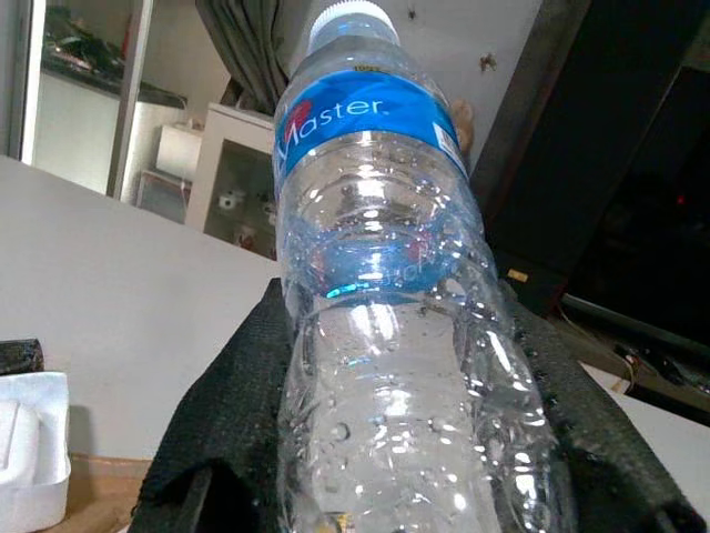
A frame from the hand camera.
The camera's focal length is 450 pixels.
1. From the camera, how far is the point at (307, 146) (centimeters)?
9.7 cm
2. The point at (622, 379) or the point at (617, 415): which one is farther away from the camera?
The point at (622, 379)
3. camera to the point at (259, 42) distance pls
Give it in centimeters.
128.0 cm
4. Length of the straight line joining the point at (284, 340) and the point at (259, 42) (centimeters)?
139.4 cm
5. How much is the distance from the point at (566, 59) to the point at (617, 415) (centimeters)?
106.6 cm
